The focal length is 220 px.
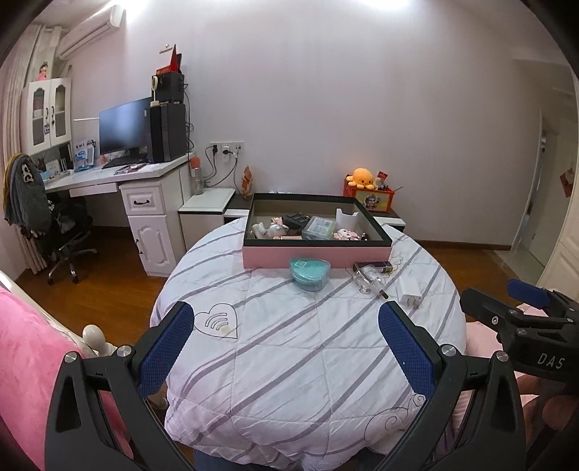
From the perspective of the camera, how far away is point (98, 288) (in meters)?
1.160

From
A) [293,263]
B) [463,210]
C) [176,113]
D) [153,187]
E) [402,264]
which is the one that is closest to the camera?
[293,263]

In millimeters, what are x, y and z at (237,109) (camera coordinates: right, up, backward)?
(-320, 882, -1326)

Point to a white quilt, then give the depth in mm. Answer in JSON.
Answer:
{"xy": [307, 347], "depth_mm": 261}

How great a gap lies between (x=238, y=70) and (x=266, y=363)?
5.320ft

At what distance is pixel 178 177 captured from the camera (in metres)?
1.254

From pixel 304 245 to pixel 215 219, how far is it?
1.044 m

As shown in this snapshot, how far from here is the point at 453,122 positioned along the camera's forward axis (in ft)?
4.186

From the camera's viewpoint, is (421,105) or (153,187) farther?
(421,105)

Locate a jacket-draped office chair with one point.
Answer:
(54, 224)

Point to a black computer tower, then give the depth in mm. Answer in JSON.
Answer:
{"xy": [168, 132], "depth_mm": 1091}

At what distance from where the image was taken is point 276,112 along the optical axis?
1342 mm

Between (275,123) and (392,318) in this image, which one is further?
(275,123)

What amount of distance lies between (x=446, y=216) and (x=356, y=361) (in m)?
2.106

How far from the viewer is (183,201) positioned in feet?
4.467

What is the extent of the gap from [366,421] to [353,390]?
0.045m

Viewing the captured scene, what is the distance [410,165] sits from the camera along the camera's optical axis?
1.505 meters

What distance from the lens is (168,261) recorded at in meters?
1.300

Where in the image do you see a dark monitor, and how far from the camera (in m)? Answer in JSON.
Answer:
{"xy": [124, 126], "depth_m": 1.177}

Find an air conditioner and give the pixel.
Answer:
(91,30)

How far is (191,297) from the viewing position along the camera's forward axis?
0.322 metres

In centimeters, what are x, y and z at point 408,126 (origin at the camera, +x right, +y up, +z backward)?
(94.8, 84.9, -135.0)

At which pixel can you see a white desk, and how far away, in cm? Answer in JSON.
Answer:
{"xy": [144, 174], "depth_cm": 99.6}
